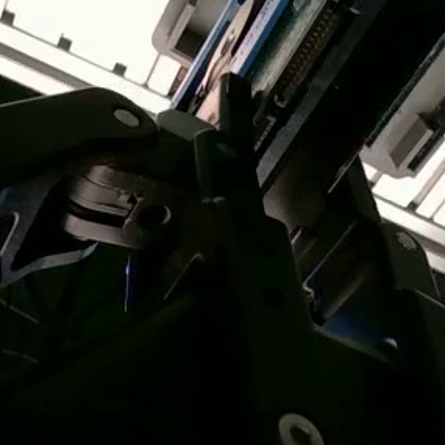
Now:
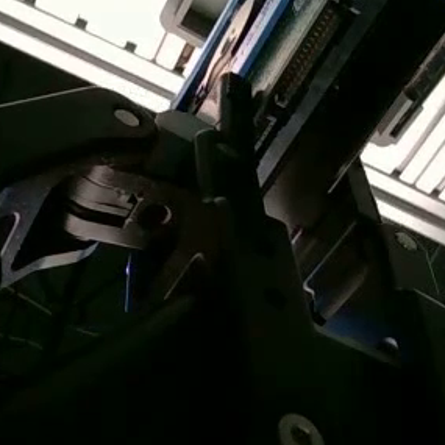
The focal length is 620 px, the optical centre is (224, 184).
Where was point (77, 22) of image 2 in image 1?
[60, 42]
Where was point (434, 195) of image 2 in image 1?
out of view
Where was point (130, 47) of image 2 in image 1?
[119, 70]
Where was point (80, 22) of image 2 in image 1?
[63, 42]
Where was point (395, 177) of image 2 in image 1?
[411, 210]
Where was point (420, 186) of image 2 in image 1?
[438, 220]
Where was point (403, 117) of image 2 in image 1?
[423, 149]
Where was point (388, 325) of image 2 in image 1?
on the gripper
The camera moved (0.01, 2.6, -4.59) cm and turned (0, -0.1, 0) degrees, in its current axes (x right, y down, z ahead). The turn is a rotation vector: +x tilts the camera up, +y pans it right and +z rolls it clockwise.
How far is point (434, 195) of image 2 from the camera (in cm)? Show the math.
In image 1: out of view, so can't triangulate
Depth ≈ 52.7 cm
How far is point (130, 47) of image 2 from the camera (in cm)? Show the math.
In image 1: (119, 70)
Lens distortion: small
Corrected for the turn = (119, 70) rotated by (0, 0.1, 0) degrees = (120, 70)
Parallax in y = 70 − 47 = 23 px
Pixels from centre = 70 − 184 = -114 px
Depth = (focal length × move down − pixels from centre × move ahead) / parallax = (620 × 2.6 − (-114) × (-4.59)) / 23 = (1612 − 523.26) / 23 = 1088.74 / 23 = 47.3 cm
